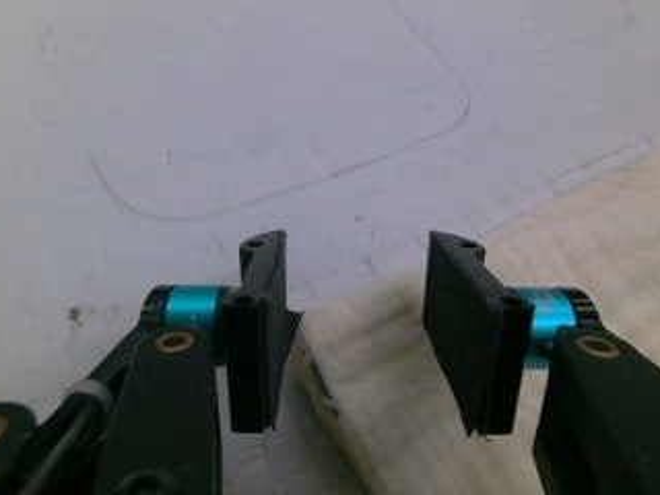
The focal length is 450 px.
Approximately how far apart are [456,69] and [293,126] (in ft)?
0.265

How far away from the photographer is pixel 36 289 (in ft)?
0.371

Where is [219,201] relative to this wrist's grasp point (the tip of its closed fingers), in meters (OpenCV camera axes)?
(-0.040, -0.021, 0.024)

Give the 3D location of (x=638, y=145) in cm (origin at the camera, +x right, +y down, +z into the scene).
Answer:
(12.4, -4.1, 18.3)

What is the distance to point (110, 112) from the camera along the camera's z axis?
14.9 cm

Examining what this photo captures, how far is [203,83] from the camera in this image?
0.163 m

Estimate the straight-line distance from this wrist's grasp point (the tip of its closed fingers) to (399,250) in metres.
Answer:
0.029

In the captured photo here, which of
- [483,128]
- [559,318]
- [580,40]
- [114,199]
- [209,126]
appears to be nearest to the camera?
[559,318]

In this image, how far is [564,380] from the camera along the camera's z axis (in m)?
0.067

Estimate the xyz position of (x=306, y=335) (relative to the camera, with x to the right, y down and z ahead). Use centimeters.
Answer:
(-0.6, 2.3, 11.8)

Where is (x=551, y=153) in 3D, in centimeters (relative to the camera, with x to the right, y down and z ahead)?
(8.4, -3.6, 17.1)

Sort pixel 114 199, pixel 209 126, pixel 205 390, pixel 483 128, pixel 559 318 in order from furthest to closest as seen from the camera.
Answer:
pixel 483 128, pixel 209 126, pixel 114 199, pixel 559 318, pixel 205 390

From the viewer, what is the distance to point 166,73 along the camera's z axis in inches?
6.40

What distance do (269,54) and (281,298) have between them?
125 mm

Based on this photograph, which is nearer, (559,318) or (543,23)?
(559,318)

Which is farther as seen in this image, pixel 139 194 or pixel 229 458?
pixel 139 194

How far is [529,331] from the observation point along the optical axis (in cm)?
7.2

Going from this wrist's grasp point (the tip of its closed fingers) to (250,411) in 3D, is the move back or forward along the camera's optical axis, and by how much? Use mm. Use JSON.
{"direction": "back", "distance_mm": 38}

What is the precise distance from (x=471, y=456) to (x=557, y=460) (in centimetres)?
4.4

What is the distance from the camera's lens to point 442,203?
0.150 m

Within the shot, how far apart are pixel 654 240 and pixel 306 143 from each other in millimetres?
124

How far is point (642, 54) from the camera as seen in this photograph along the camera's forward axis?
0.725 ft

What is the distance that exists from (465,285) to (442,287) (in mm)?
12

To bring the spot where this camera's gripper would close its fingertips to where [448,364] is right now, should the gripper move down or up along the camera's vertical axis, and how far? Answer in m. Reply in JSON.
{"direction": "down", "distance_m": 0.017}

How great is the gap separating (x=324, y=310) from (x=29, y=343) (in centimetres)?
7.4

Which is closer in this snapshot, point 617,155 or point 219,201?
point 219,201

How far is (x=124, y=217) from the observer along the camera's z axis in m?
0.128
